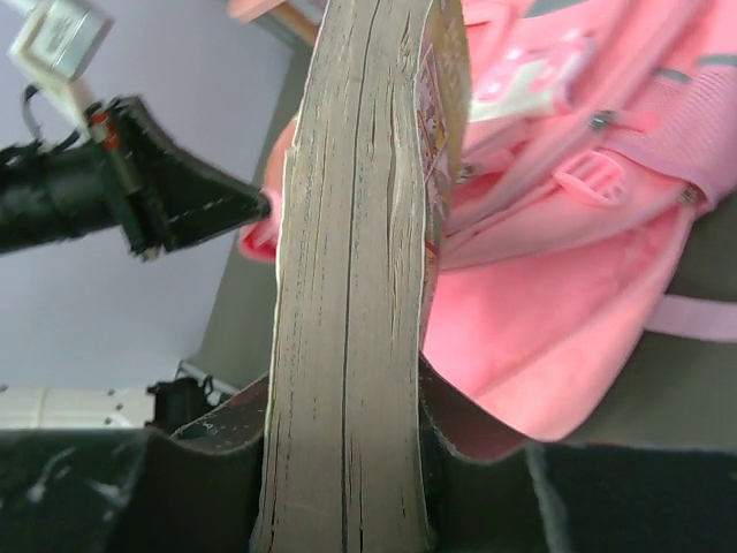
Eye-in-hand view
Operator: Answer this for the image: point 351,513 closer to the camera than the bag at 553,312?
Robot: Yes
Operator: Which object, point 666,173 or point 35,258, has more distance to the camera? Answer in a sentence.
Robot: Of point 666,173 and point 35,258, the camera is farther from point 35,258.
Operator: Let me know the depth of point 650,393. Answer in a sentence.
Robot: The camera is separated from point 650,393 by 12.3 inches.
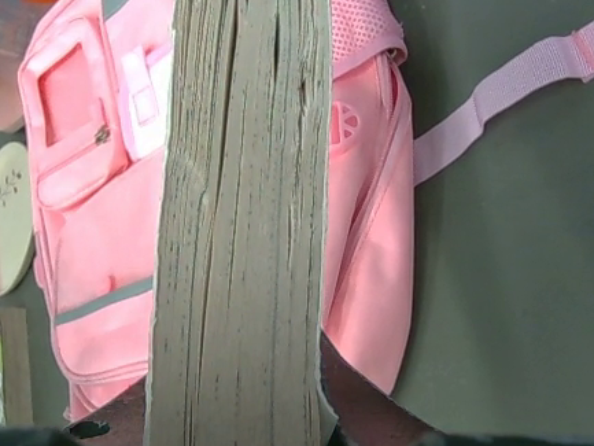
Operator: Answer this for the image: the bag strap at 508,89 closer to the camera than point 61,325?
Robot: Yes
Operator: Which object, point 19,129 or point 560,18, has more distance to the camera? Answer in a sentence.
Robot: Of point 19,129 and point 560,18, the camera is farther from point 19,129.
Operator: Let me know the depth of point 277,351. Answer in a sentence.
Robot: The camera is separated from point 277,351 by 3.2 inches.
